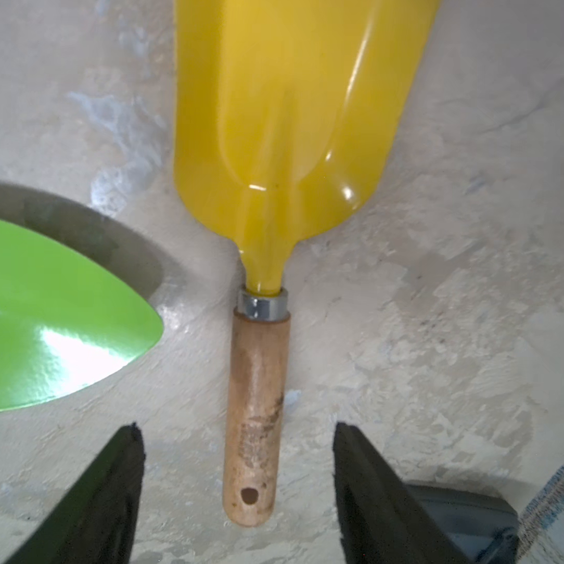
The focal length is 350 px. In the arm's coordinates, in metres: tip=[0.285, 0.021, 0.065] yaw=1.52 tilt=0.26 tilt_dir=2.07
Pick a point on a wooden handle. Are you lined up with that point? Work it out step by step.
Wooden handle: at (258, 399)
Going straight down, the gripper lands at: (209, 335)
Gap right in the image ≈ 0.015 m
Gap up in the image ≈ -0.011 m
Image right, in the arm's axes = (cos(yaw), sin(yaw)) = (cos(1.52), sin(1.52)) = (0.051, 0.999)
Image up, in the arm's axes = (-sin(yaw), cos(yaw)) = (-0.999, 0.051)
Move = gap right * image right + gap up * image up = 0.015 * (0.051, 0.999) + (-0.011) * (-0.999, 0.051) = (0.012, 0.014) m
Target = tip + move = (0.285, 0.021) + (0.012, 0.014) = (0.297, 0.035) m
Distance to move = sqrt(0.012^2 + 0.014^2) = 0.018 m
Lined up (within 0.02 m)? 0.018 < 0.02, so yes
